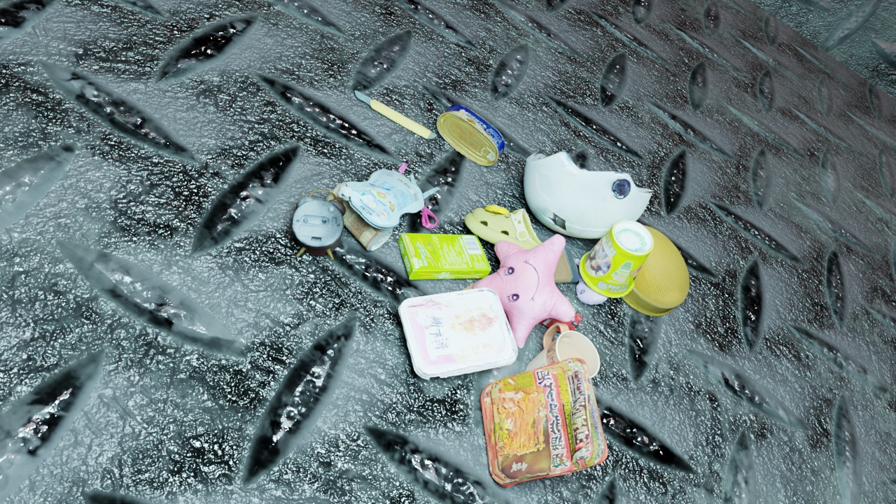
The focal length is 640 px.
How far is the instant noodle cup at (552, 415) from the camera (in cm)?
97.6
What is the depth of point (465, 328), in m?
1.000
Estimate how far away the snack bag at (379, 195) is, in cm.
109.4
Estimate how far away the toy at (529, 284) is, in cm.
109.7
